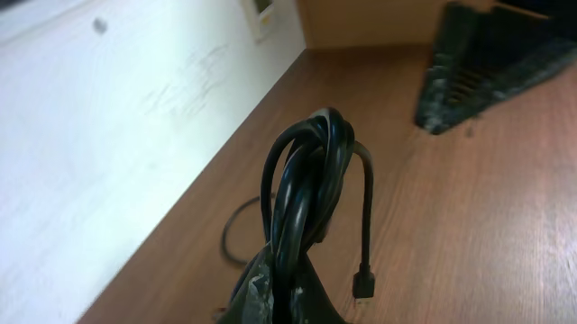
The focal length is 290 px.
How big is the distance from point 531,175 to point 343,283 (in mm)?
330

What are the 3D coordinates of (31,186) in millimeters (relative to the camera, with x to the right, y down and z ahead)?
(-358, 33, 402)

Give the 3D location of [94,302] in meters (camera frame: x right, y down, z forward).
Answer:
(-0.332, 0.239, 0.494)

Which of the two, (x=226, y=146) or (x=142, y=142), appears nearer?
(x=142, y=142)

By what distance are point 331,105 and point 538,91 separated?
0.41 meters

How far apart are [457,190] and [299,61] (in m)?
0.64

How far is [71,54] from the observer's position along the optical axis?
0.42 m

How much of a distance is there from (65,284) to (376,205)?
0.51 metres

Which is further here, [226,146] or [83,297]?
[226,146]

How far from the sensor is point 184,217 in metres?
0.58

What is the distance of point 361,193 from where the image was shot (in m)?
0.50

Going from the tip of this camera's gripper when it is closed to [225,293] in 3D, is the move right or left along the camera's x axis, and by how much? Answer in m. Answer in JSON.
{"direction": "left", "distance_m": 0.094}

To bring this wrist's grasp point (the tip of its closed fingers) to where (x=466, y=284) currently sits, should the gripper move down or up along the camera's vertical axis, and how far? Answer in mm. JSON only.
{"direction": "down", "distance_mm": 118}

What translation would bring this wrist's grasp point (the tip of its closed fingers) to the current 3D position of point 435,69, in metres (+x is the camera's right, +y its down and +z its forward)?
(0.079, -0.084, 0.061)

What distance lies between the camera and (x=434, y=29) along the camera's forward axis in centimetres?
76.9

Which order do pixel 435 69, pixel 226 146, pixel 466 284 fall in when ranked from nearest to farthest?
pixel 435 69, pixel 466 284, pixel 226 146

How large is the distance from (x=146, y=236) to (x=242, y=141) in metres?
0.29

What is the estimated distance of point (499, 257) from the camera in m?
0.37

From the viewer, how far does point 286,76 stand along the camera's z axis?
887 millimetres

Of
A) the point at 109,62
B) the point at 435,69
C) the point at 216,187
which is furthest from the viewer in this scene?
the point at 216,187

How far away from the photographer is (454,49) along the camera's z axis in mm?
158

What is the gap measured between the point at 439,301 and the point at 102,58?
59.4cm

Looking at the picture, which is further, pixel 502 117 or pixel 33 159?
pixel 502 117

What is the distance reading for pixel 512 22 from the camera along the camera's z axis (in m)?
0.15

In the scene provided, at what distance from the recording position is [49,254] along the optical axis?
431 millimetres

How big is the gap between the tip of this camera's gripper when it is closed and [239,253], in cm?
41.6

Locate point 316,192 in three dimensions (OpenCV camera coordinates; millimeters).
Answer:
(9, 9, 93)
